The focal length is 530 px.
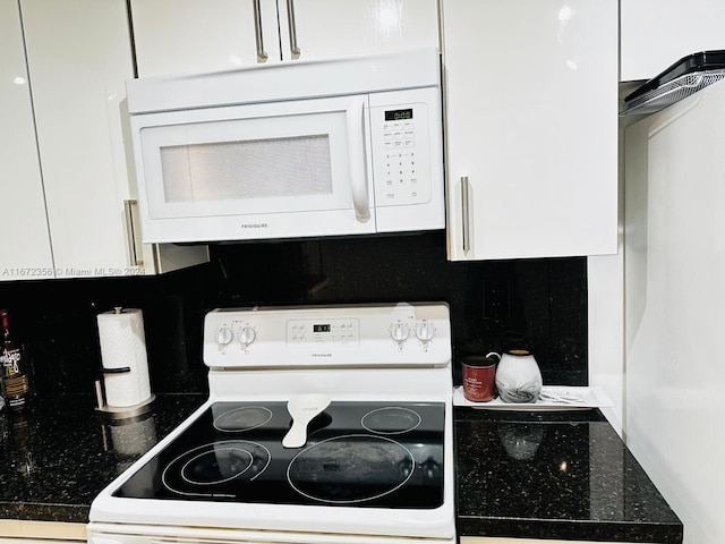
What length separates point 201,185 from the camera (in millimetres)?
1271

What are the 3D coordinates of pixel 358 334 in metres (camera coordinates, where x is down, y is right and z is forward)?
(0.18, -0.01, 1.49)

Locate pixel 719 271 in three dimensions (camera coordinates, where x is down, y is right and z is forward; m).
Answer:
(0.00, 0.61, 0.91)

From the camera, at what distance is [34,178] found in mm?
1376

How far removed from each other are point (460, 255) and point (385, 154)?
293 millimetres

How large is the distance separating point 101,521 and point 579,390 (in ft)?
4.08

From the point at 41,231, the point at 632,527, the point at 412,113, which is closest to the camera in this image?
the point at 632,527

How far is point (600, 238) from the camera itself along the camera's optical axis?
3.93 ft

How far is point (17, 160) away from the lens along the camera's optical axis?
1373 mm

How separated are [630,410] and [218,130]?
1.32 metres

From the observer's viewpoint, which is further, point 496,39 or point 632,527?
point 496,39

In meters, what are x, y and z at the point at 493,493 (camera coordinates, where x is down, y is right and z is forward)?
(0.44, 0.26, 1.06)

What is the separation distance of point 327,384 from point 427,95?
83 centimetres

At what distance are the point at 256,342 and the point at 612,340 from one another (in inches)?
40.2

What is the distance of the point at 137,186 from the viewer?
1.30m

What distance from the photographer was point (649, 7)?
44.4 inches

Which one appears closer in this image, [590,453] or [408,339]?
[590,453]

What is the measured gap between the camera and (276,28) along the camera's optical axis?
124 centimetres

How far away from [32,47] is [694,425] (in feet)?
5.69

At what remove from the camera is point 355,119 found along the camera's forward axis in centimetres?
117

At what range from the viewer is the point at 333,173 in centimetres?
121

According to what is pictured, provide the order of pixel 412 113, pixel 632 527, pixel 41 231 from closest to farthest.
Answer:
pixel 632 527 < pixel 412 113 < pixel 41 231

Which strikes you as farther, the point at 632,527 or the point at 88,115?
the point at 88,115
